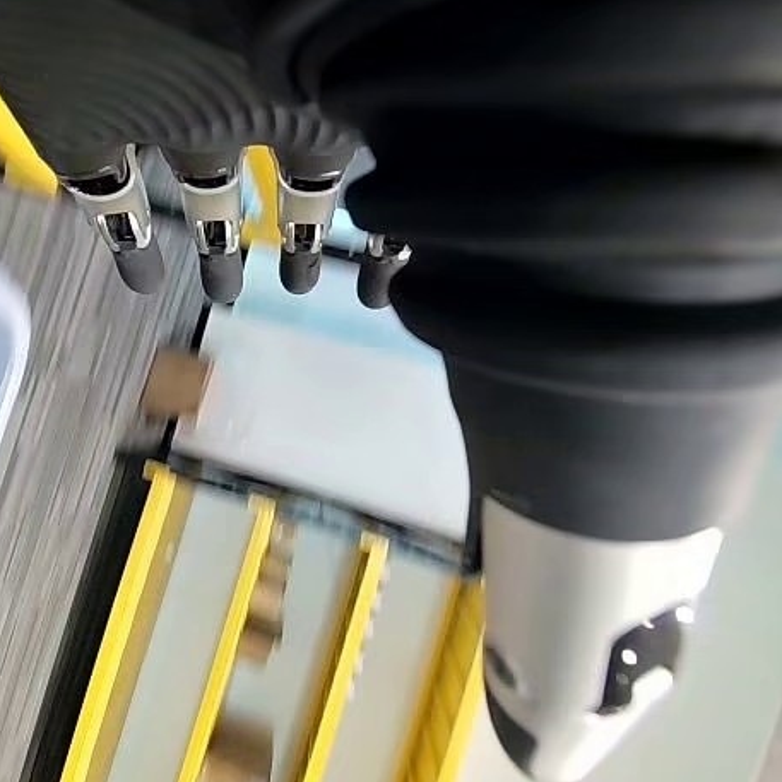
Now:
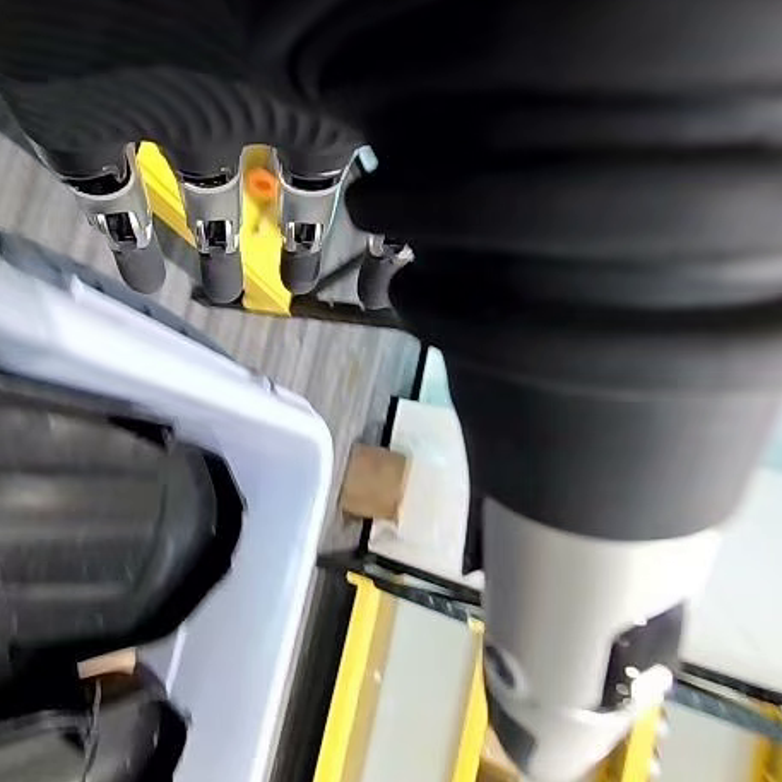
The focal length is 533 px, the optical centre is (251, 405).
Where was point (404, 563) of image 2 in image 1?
[203, 456]
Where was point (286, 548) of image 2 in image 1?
out of view
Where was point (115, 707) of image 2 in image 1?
out of view
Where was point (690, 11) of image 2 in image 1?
on the gripper
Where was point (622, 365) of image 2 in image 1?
on the gripper
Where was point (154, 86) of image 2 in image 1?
on the gripper
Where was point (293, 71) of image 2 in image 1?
on the gripper
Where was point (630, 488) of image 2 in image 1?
on the gripper
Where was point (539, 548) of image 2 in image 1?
on the gripper
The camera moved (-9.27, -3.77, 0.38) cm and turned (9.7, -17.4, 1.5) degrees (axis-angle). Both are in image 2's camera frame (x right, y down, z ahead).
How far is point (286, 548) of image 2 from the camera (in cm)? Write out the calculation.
In image 1: out of view, so can't triangulate
Depth ≈ 38.8 cm
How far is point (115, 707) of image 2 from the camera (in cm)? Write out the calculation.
In image 1: out of view, so can't triangulate
Depth ≈ 30.0 cm
